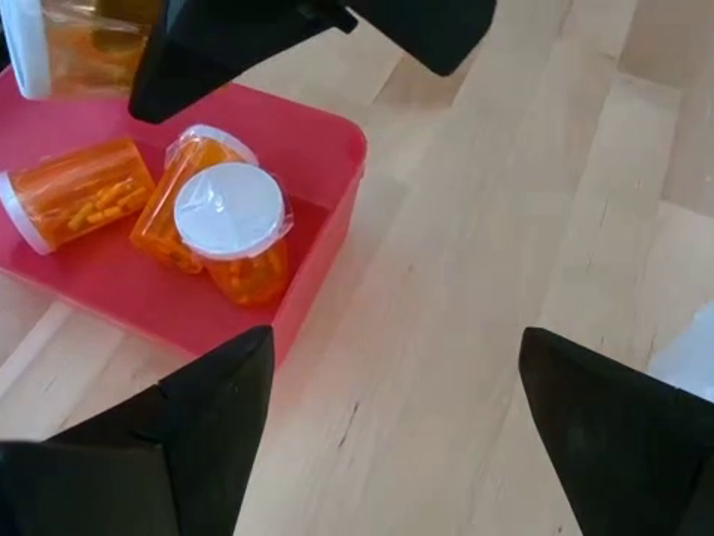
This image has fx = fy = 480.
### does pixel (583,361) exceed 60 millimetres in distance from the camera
Yes

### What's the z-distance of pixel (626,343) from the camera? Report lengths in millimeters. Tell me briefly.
The camera is 250 millimetres from pixel (626,343).

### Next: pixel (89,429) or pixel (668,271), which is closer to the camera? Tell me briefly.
I'd say pixel (89,429).

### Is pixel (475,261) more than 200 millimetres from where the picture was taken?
Yes

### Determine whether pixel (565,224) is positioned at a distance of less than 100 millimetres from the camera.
No

